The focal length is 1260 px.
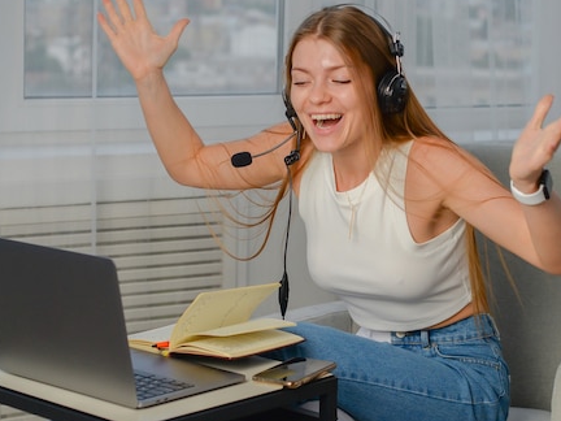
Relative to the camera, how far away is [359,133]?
196cm

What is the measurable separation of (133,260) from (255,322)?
0.81 m

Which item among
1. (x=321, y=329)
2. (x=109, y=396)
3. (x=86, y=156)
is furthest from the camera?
(x=86, y=156)

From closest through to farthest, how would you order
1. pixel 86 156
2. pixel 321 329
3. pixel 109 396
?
1. pixel 109 396
2. pixel 321 329
3. pixel 86 156

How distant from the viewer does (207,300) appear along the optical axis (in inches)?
63.6

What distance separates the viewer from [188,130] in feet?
7.14

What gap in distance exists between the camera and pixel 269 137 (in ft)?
7.18

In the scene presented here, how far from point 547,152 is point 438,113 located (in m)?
1.32

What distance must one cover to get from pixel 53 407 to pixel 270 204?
1155 mm

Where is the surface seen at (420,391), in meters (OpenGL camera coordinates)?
(0.20, -0.26, -1.83)

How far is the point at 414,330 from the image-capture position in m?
1.99

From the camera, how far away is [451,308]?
78.1 inches

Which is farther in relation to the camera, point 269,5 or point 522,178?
point 269,5

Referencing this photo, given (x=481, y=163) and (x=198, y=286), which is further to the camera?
(x=198, y=286)

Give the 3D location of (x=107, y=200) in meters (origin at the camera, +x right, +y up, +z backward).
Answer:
(-0.33, 0.02, -2.43)

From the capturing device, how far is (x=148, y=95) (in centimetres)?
211

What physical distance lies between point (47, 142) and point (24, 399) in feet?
3.04

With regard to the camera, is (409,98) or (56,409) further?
(409,98)

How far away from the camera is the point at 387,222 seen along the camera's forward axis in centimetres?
196

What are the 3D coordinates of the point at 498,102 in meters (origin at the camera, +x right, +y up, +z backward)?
(0.52, 0.26, -2.98)

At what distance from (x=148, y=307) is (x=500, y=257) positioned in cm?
76

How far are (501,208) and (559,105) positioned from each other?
1.35m

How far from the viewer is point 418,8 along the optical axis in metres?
2.84
